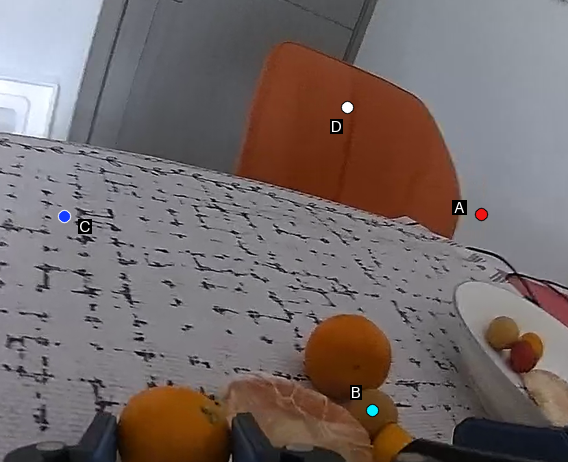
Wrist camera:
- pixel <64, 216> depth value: 295 mm.
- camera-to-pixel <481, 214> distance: 1246 mm.
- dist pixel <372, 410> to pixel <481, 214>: 1141 mm.
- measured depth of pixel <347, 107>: 855 mm.
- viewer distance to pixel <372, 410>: 214 mm.
